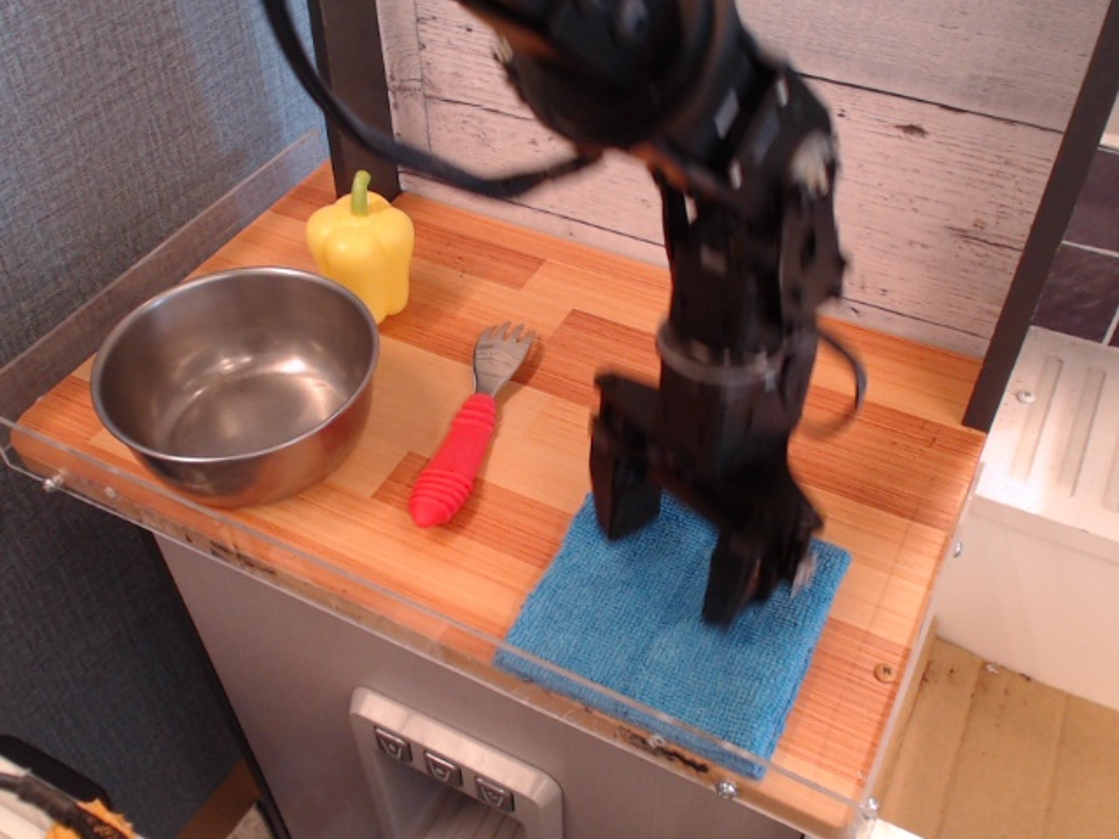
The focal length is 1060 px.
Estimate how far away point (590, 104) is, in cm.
21.8
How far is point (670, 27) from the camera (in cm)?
21.1
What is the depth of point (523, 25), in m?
0.19
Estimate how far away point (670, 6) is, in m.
0.21
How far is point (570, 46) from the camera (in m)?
0.20
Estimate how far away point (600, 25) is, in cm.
20.0
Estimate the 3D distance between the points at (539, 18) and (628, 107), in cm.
3.5
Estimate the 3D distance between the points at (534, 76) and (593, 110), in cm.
1.7
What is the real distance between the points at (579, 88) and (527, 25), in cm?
3.1
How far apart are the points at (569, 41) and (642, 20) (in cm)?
2.1
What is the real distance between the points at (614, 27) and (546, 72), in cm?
2.5
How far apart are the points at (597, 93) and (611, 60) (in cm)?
1.1
